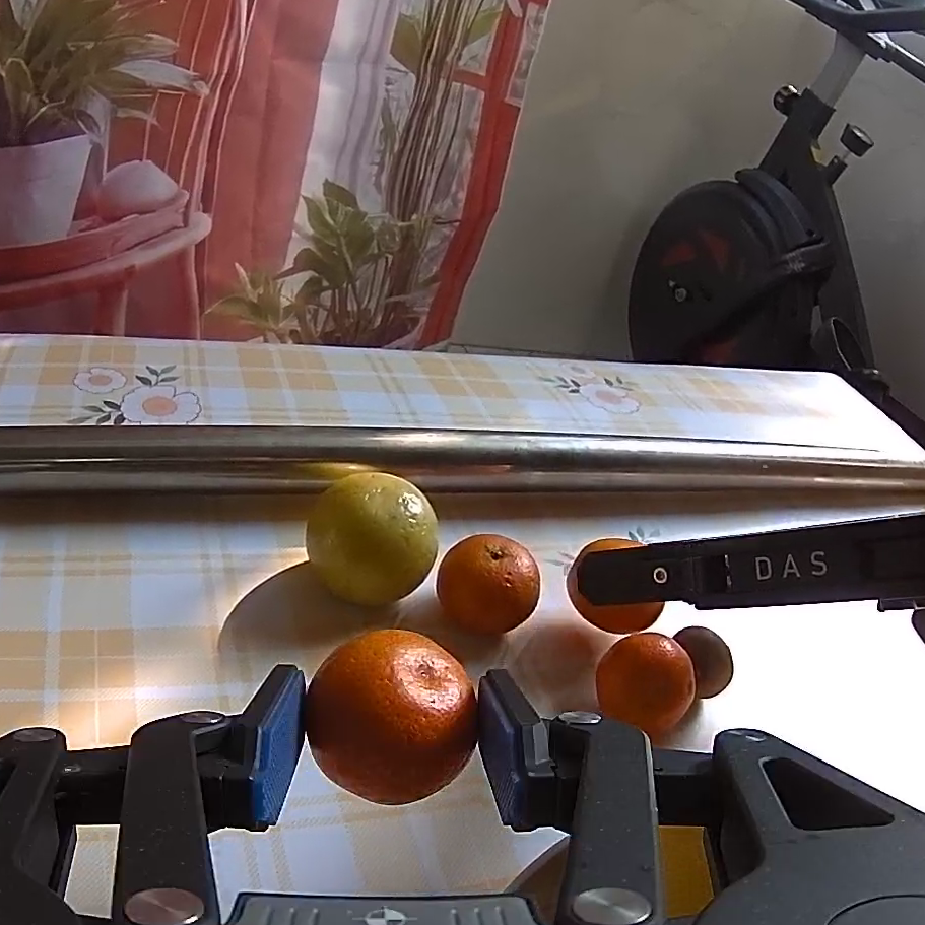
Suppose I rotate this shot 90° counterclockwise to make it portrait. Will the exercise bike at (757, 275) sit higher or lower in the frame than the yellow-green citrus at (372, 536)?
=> Higher
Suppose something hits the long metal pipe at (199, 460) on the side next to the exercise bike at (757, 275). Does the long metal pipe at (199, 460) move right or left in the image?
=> Left
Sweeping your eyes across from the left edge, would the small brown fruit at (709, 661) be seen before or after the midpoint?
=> After
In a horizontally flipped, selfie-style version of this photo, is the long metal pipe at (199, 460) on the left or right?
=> Right
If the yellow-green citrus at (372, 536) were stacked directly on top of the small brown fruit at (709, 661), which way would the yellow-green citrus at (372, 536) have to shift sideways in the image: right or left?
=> Right
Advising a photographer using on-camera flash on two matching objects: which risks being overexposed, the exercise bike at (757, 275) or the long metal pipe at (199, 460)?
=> The long metal pipe
